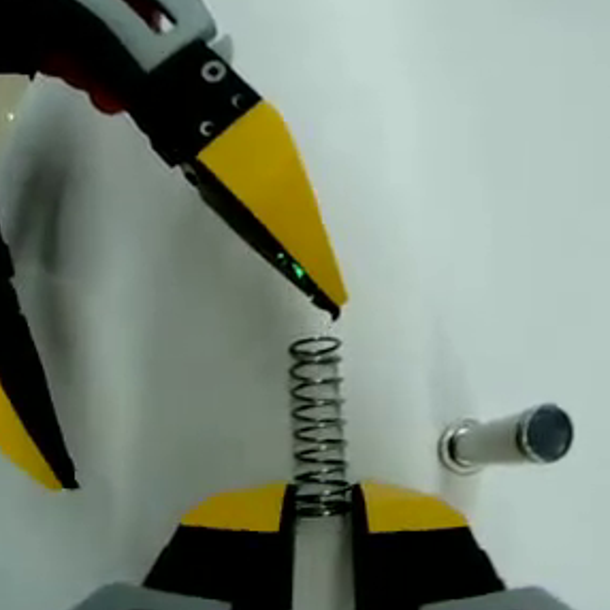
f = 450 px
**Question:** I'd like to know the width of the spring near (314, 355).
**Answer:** about 15 mm

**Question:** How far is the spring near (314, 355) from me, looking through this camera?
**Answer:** about 136 mm

